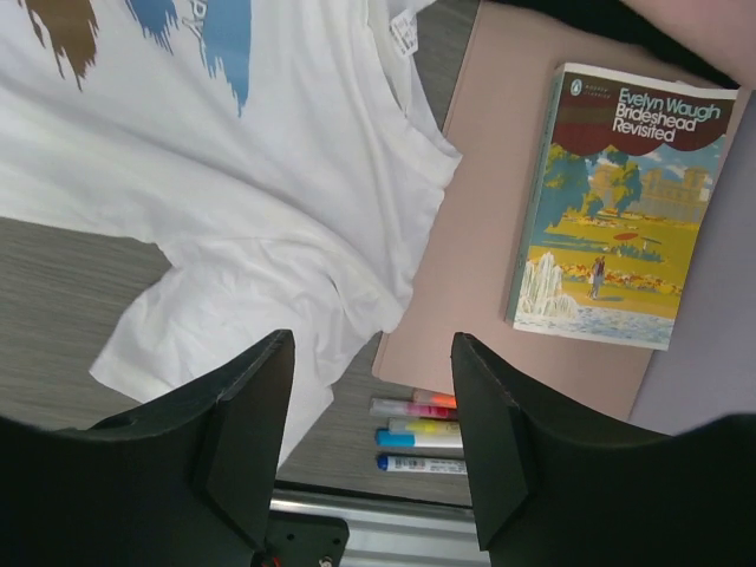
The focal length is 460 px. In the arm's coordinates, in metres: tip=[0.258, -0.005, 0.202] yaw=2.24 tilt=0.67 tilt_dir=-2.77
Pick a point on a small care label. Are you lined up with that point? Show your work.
Small care label: pixel (403, 26)
Going straight down, the gripper lands at: (314, 246)
Offset right in the image ≈ 0.061 m
Offset up in the image ≈ 0.147 m
Image right, in the arm's axes = (cos(yaw), sin(yaw)) = (cos(2.24), sin(2.24)) = (-0.620, 0.784)
Image up, in the arm's axes = (-sin(yaw), cos(yaw)) = (-0.784, -0.620)
Move = offset right · image right + offset up · image up = 0.061 · (-0.620, 0.784) + 0.147 · (-0.784, -0.620) = (-0.153, -0.043) m
Goal = tip + move = (0.258, -0.005) + (-0.153, -0.043) = (0.105, -0.048) m
Length of the move = √((-0.153)² + (-0.043)²) = 0.159 m
Lined up (within 0.02 m)? 0.159 ≥ 0.02, so no
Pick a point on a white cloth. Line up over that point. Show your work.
White cloth: pixel (255, 148)
Going straight down, the gripper lands at: (314, 246)
Offset right in the image ≈ -0.038 m
Offset up in the image ≈ 0.067 m
Image right, in the arm's axes = (cos(yaw), sin(yaw)) = (cos(2.24), sin(2.24)) = (-0.620, 0.784)
Image up, in the arm's axes = (-sin(yaw), cos(yaw)) = (-0.784, -0.620)
Move = offset right · image right + offset up · image up = -0.038 · (-0.620, 0.784) + 0.067 · (-0.784, -0.620) = (-0.029, -0.071) m
Goal = tip + move = (0.258, -0.005) + (-0.029, -0.071) = (0.229, -0.076) m
Length of the move = √((-0.029)² + (-0.071)²) = 0.077 m
Lined up already (within 0.02 m)? 0.077 ≥ 0.02, so no
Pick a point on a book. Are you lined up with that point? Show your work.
Book: pixel (629, 160)
Going straight down, the gripper lands at: (314, 246)
Offset right in the image ≈ 0.227 m
Offset up in the image ≈ 0.063 m
Image right, in the arm's axes = (cos(yaw), sin(yaw)) = (cos(2.24), sin(2.24)) = (-0.620, 0.784)
Image up, in the arm's axes = (-sin(yaw), cos(yaw)) = (-0.784, -0.620)
Move = offset right · image right + offset up · image up = 0.227 · (-0.620, 0.784) + 0.063 · (-0.784, -0.620) = (-0.190, 0.139) m
Goal = tip + move = (0.258, -0.005) + (-0.190, 0.139) = (0.068, 0.134) m
Length of the move = √((-0.190)² + 0.139²) = 0.235 m
Lined up (within 0.02 m)? 0.235 ≥ 0.02, so no
